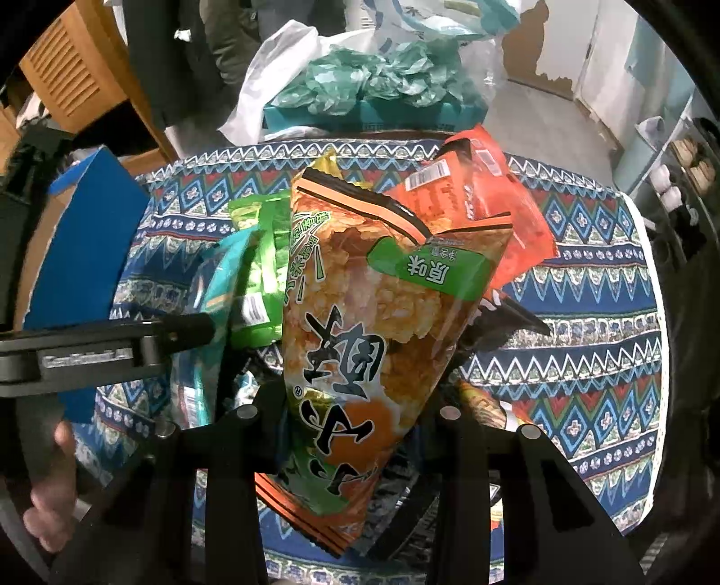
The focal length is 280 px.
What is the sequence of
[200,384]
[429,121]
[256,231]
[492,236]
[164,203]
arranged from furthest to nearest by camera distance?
[429,121] > [164,203] > [256,231] > [200,384] > [492,236]

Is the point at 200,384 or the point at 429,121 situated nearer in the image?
the point at 200,384

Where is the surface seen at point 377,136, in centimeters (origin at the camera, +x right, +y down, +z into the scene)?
(4.5, -23.6, 37.7)

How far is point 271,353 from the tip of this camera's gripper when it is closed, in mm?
97

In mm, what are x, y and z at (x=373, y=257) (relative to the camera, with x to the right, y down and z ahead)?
(7, -9, 75)

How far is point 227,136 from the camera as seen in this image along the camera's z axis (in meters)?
0.420

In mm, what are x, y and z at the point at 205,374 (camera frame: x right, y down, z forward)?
(-89, 52, 152)

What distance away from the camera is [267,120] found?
35.2 centimetres

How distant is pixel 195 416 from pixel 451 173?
0.233 m

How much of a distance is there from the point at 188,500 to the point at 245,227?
183mm

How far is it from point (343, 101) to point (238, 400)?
33.4 centimetres

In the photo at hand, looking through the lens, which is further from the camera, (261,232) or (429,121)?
(429,121)

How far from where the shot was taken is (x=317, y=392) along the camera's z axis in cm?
8.0

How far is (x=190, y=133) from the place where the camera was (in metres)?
0.553

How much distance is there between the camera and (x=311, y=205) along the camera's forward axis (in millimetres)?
95

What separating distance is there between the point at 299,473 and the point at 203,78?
61.7 cm

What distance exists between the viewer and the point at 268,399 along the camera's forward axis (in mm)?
88

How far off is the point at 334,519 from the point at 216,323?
0.128 metres

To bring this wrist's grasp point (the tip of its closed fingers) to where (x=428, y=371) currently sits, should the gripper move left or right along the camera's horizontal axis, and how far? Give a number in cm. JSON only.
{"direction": "right", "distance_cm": 2.1}

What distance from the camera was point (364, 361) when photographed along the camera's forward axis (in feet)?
0.246

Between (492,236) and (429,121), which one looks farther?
(429,121)

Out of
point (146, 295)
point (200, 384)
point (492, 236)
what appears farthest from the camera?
point (146, 295)

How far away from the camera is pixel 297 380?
0.084 m

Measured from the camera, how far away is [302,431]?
0.083 metres

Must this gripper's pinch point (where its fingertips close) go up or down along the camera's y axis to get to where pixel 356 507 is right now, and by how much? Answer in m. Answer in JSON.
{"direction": "down", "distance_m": 0.049}

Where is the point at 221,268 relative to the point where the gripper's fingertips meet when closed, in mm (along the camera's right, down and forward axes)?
(-82, -51, 34)
